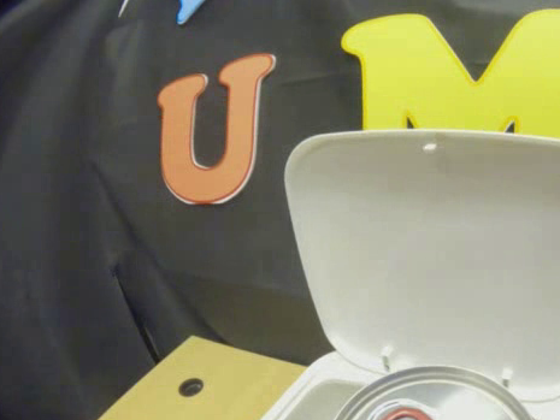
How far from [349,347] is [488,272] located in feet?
0.426

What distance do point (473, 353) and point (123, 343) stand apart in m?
1.021

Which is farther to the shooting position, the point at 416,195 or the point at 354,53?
the point at 354,53

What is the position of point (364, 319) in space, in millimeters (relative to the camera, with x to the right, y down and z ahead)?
(55, 82, 241)

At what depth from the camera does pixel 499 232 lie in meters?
0.164

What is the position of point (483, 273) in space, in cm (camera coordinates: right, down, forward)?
(10.5, 3.6, 17.7)

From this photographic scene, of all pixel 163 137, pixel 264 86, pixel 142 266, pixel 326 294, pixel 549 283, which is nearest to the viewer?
pixel 549 283

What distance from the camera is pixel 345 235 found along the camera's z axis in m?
0.222

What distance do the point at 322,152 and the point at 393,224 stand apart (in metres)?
0.059

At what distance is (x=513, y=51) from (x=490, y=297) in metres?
0.351

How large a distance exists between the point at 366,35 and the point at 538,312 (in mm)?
459

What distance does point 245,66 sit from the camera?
612 millimetres

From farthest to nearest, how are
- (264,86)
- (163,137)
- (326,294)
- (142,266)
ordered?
(142,266)
(163,137)
(264,86)
(326,294)

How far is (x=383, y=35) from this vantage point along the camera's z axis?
458 mm

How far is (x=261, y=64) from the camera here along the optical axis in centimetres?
58.9

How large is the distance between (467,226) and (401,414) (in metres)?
0.118

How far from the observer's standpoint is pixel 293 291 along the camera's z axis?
625 mm

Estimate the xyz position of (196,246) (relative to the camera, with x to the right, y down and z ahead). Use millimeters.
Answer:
(-167, 68, 752)

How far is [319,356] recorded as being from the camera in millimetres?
633

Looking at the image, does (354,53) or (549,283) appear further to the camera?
(354,53)

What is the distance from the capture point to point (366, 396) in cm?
10.2

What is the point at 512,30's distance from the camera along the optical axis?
351 mm

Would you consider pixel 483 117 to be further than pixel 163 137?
No
